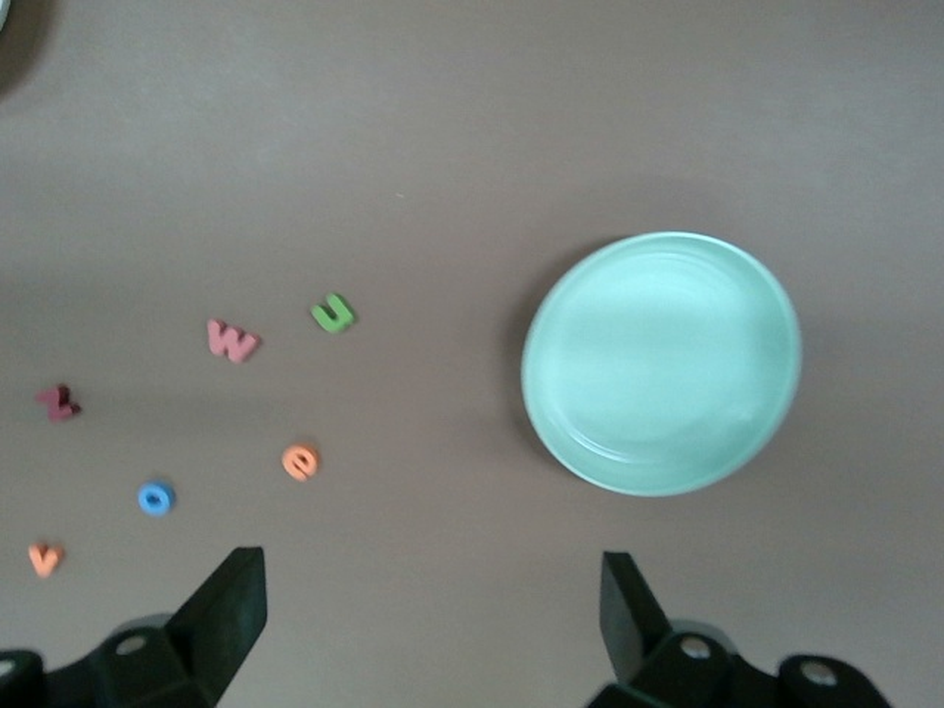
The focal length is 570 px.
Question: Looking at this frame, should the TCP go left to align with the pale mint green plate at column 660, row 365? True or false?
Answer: False

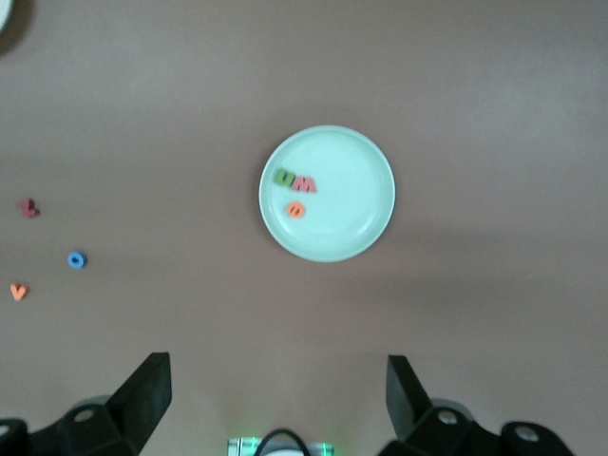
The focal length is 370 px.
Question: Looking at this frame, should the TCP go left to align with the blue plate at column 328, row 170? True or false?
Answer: False

